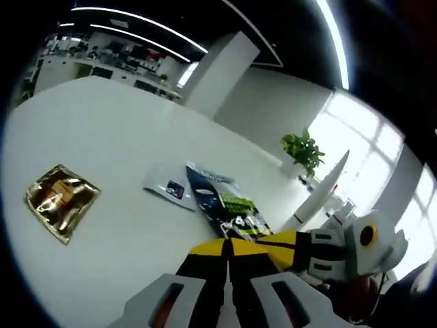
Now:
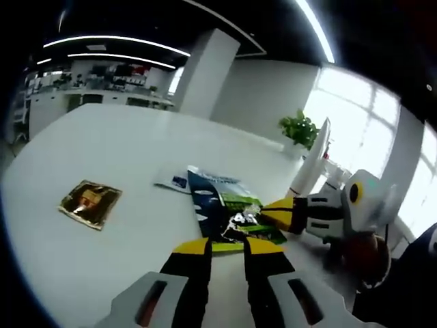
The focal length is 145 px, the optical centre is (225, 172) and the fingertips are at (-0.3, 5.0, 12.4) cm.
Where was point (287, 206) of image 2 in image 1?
[290, 241]
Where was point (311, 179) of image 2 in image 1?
[316, 210]
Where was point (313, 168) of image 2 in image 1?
[322, 201]
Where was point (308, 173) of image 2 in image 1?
[316, 205]
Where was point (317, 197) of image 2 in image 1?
[321, 233]
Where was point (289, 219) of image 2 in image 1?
[291, 257]
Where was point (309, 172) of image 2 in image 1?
[317, 204]
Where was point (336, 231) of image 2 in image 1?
[338, 273]
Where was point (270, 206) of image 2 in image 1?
[272, 239]
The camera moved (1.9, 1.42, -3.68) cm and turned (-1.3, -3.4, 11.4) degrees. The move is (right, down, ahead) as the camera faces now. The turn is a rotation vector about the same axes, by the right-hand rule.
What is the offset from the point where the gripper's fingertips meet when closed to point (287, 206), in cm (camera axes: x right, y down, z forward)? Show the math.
Same point in image 1: (290, 241)
Lens distortion: too large to triangulate
Estimated depth ≈ 18.4 cm
Right of the camera ≈ 8.6 cm
Down from the camera ≈ 4.6 cm
Offset = (right, down, depth) − fingertips = (8.6, 4.6, 18.4) − (-0.3, 5.0, 12.4) = (8.9, -0.4, 6.0) cm
Between the fingers? no
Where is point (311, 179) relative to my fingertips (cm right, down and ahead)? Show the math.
Same point in image 1: (316, 210)
Lens distortion: too large to triangulate
Estimated depth ≈ 24.7 cm
Right of the camera ≈ 16.6 cm
Down from the camera ≈ 1.3 cm
Offset = (right, down, depth) − fingertips = (16.6, 1.3, 24.7) − (-0.3, 5.0, 12.4) = (16.9, -3.7, 12.3) cm
Between the fingers? no
